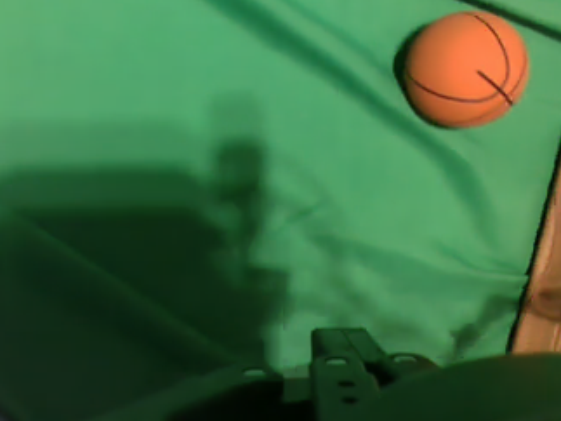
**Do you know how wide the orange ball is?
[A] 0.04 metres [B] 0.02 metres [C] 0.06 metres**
[C]

